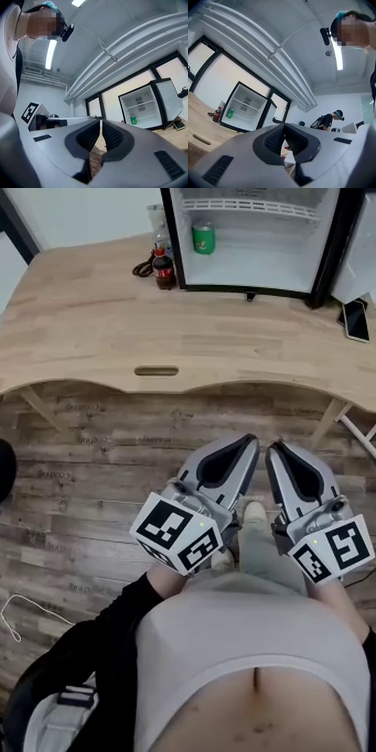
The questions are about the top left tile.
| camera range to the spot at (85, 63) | 236.8 cm |
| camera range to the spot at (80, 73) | 252.7 cm |
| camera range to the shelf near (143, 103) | 48.3 cm |
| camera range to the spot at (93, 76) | 142.0 cm |
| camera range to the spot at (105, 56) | 88.4 cm |
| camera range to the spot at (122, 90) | 134.1 cm |
